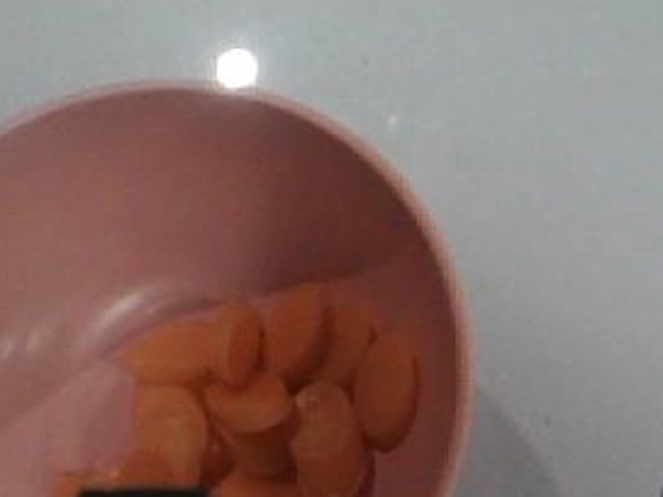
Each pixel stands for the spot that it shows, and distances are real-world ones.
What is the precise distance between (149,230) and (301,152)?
5.0cm

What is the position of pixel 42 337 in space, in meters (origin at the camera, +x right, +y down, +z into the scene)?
(-0.072, 0.022, 0.308)

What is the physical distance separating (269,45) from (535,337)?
0.11 m

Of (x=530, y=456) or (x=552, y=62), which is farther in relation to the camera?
(x=552, y=62)

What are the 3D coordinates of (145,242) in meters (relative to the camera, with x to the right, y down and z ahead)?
(-0.047, -0.002, 0.307)

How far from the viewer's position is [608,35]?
320 millimetres

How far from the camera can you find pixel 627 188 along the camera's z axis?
304 mm

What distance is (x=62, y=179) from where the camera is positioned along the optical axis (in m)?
0.29

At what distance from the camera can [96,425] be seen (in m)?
0.30

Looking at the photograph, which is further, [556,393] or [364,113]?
[364,113]

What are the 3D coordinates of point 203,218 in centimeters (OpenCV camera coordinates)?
(-3.2, -0.8, 30.3)

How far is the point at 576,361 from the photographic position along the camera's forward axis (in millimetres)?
292

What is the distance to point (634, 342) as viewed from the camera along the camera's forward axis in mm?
291

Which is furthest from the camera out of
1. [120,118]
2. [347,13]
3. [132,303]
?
[347,13]

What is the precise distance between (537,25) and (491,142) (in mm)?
37

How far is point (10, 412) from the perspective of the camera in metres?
0.30

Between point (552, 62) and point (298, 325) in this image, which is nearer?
point (298, 325)

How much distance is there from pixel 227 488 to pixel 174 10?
0.14m

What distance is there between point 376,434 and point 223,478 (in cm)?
4.0

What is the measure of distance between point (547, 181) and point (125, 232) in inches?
4.28

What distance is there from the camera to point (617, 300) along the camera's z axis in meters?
0.29

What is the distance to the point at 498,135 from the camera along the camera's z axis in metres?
0.32

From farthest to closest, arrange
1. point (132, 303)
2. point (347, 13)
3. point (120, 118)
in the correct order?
1. point (347, 13)
2. point (132, 303)
3. point (120, 118)
